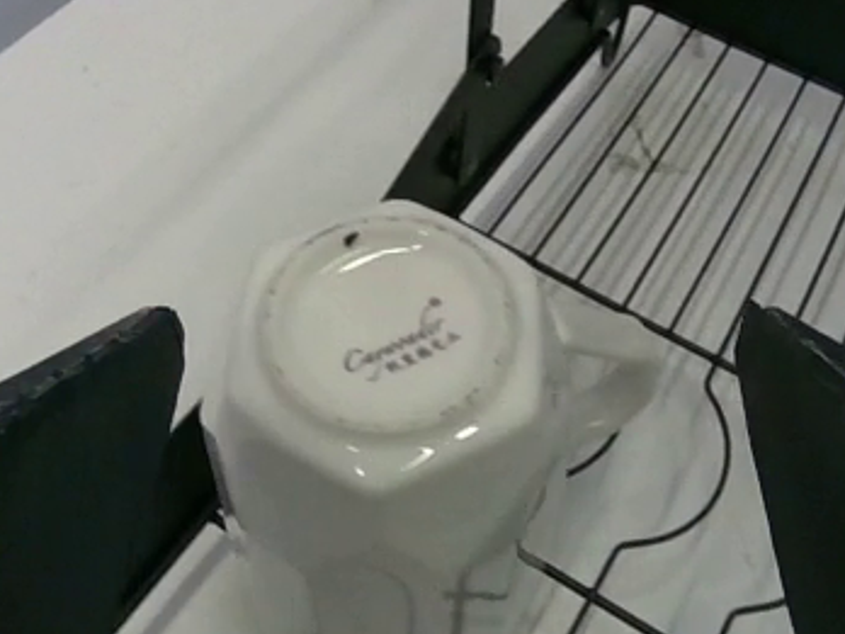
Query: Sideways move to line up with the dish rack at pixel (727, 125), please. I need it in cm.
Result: Best guess: 10.0 centimeters to the right.
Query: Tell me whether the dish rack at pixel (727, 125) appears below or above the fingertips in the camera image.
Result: The dish rack at pixel (727, 125) appears above the fingertips in the camera image.
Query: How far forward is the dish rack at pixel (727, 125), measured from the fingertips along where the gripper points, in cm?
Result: Approx. 20.0 centimeters.
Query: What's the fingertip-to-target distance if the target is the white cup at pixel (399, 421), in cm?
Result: It measures 2.2 centimeters.
